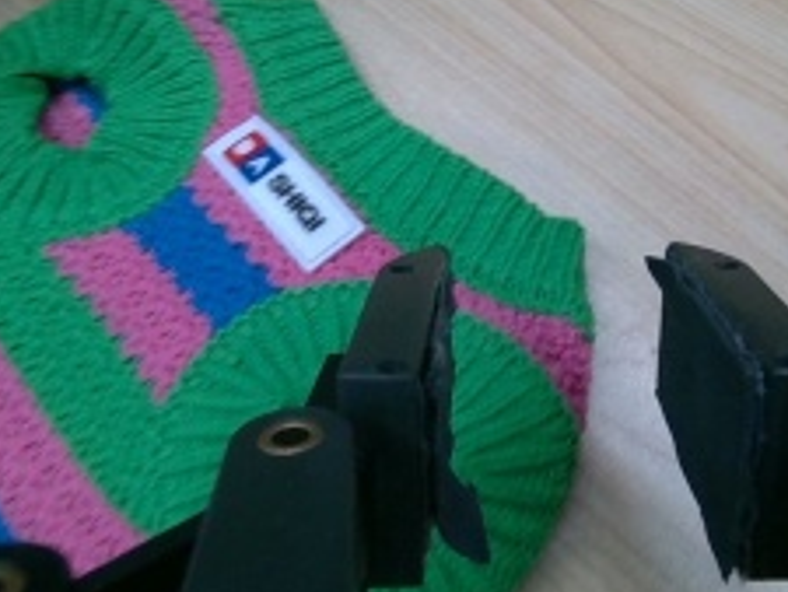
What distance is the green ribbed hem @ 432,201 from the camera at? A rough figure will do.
Roughly 151 mm.

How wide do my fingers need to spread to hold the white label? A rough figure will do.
Roughly 15 mm.

